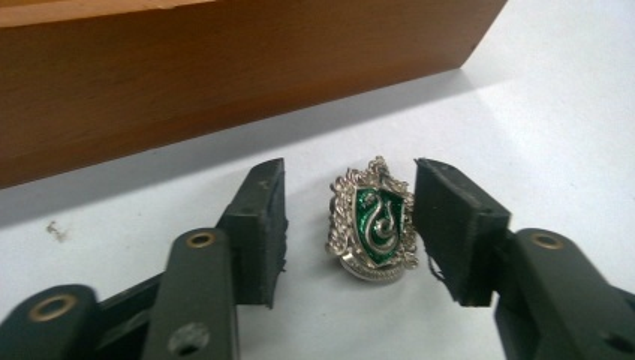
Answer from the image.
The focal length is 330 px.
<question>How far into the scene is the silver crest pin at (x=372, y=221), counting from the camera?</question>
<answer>10.7 cm</answer>
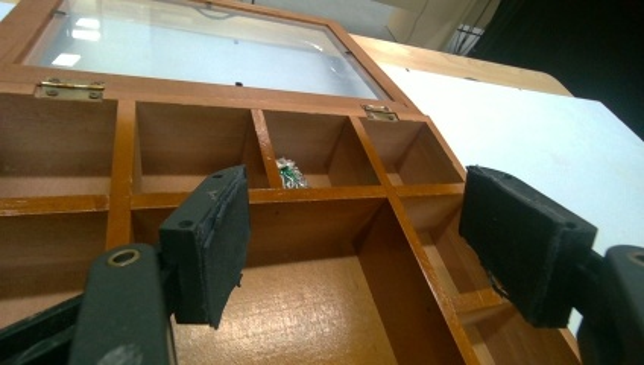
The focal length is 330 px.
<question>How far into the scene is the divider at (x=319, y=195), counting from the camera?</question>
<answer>16.1 cm</answer>
